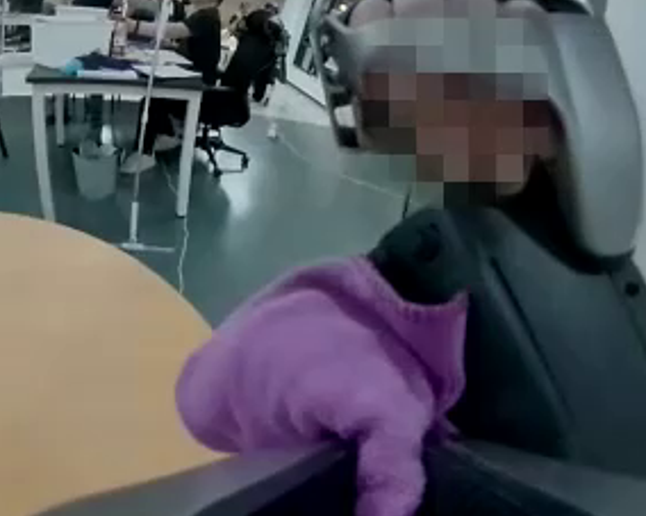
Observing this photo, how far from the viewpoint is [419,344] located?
0.11 metres

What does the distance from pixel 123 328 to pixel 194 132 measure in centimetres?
142.9

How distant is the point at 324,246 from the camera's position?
6.625ft

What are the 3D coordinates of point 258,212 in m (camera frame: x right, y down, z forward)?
(-0.403, -0.280, 2.125)

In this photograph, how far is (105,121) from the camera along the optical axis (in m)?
2.53

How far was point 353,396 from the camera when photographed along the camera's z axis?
0.296 ft

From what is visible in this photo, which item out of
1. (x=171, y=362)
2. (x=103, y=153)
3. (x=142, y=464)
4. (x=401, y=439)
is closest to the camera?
(x=401, y=439)

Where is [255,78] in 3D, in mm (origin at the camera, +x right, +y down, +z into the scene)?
(-482, -1214, 2201)

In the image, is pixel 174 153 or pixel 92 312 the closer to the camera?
pixel 92 312

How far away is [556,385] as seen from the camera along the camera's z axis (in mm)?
85

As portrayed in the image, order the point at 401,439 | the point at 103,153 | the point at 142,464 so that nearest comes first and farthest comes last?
the point at 401,439 → the point at 142,464 → the point at 103,153

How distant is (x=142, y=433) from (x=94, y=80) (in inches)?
58.32

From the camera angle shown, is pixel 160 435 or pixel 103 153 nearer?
pixel 160 435

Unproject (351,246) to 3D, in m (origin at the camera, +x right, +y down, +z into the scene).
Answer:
(0.171, -0.071, 2.095)

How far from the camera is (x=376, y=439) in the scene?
0.08m

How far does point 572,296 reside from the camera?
3.54 inches

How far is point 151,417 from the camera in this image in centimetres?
36.7

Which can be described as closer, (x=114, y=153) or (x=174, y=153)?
(x=114, y=153)

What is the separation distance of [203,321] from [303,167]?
8.171 feet

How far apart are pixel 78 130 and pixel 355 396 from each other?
123.92 inches

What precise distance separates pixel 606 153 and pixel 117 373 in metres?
0.50

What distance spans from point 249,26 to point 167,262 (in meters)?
1.66

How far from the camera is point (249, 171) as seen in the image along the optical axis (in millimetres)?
2516
